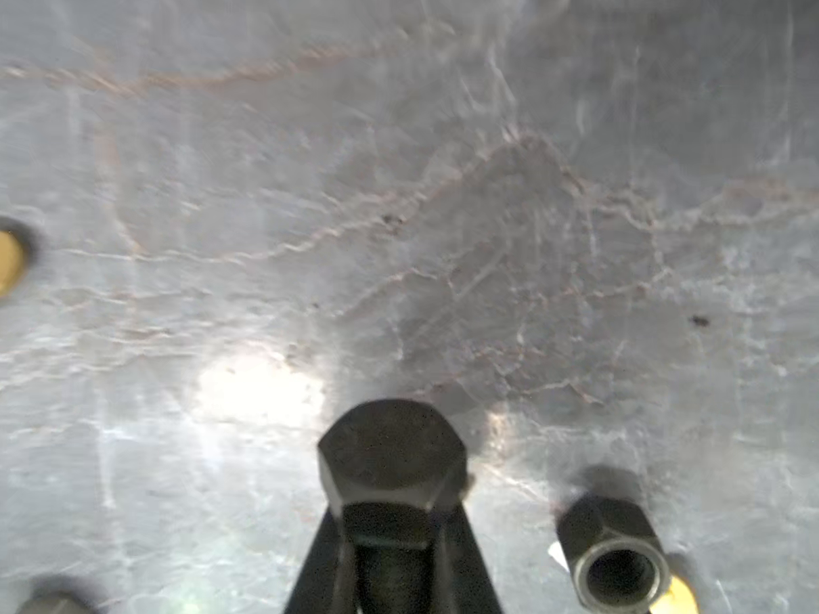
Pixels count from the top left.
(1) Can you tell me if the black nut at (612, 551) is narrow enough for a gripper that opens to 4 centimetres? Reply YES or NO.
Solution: YES
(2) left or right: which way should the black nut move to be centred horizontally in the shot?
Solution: left
